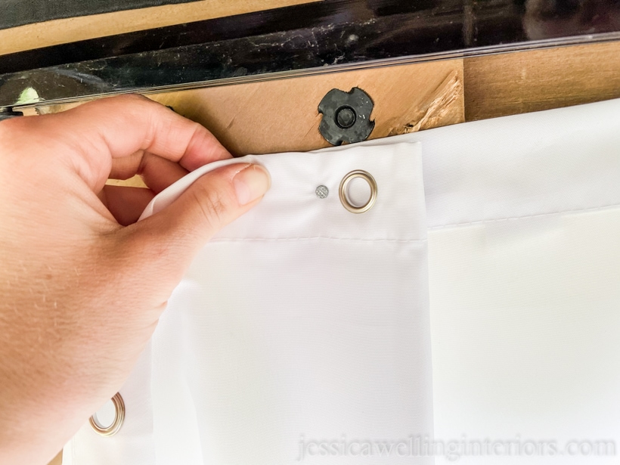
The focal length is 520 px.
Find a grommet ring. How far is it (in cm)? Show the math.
Location: (346, 184)
Endpoints: (355, 212), (360, 169)
Size in pixels = √((360 − 355)² + (212 − 169)²) = 43 px
True size ≈ 1.8 cm
Distance from the camera = focal length × true size / size in pixels = 520 × 1.8 / 43 = 21.8 cm
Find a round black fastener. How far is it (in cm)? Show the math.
Location: (345, 116)
Endpoints: (333, 144), (358, 88)
Size in pixels = √((358 − 333)² + (144 − 88)²) = 61 px
True size ≈ 2.6 cm
Distance from the camera = focal length × true size / size in pixels = 520 × 2.6 / 61 = 22.2 cm
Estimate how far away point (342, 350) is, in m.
0.218
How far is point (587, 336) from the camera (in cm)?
22.2
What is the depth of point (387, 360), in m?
0.214
